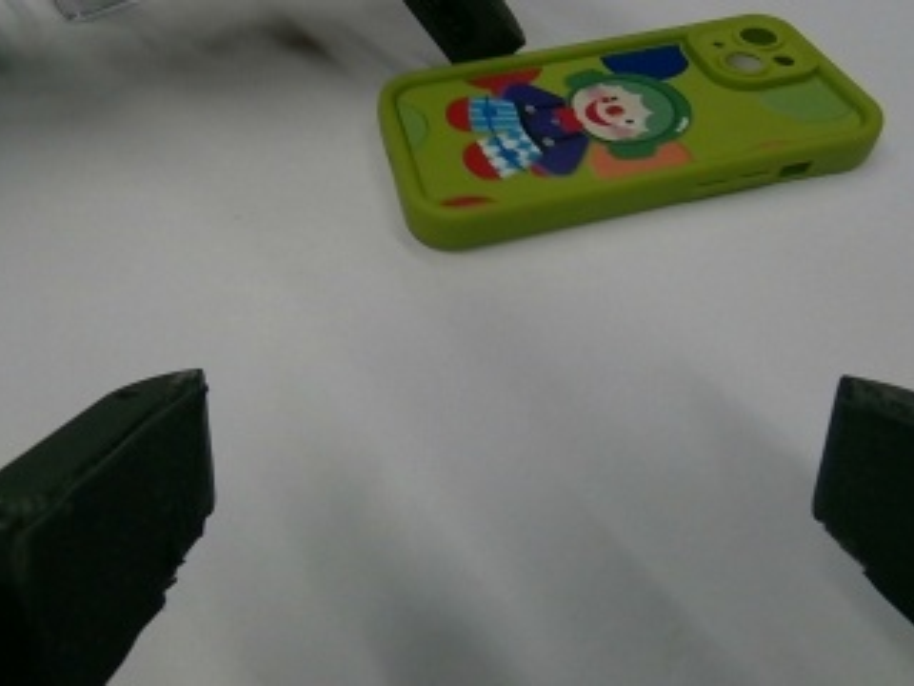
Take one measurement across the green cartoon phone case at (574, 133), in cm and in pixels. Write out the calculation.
True span ~ 14.7 cm
Opposite edges: (396, 169), (847, 79)
Span in pixels = sqrt((847 - 396)**2 + (169 - 79)**2) = 460 px
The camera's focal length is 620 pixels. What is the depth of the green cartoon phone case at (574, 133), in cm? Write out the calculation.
Depth = focal length * true span / span in pixels = 620 * 14.7 / 460 = 19.8 cm
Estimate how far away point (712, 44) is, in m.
0.214
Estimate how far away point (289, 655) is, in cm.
12.1
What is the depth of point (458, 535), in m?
0.133
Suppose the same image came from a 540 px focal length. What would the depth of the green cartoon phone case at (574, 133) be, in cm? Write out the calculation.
Depth = focal length * true span / span in pixels = 540 * 14.7 / 460 = 17.3 cm
